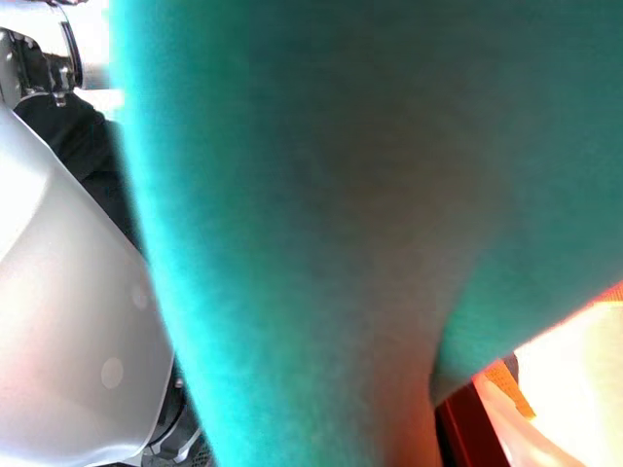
Is the gap between the camera and point x=244, y=257 smaller than 3 centimeters? (Y/N)
N
distance camera point x=458, y=120
6.1 centimeters
How far is point x=321, y=151 from me, looking through this camera?
6.0 centimeters
Work out which of point x=79, y=82 and point x=159, y=263 is closer to the camera.
point x=159, y=263
depth of point x=449, y=110
6.1 centimeters
